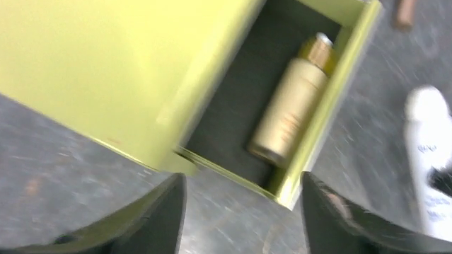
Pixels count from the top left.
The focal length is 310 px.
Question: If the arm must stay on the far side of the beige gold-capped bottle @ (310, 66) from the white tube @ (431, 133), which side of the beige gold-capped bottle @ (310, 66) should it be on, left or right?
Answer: left

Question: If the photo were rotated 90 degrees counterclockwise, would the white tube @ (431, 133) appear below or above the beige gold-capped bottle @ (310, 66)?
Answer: above

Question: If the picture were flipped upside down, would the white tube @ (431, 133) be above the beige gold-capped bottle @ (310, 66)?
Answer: yes

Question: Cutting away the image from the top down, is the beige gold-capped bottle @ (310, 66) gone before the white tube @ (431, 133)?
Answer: yes

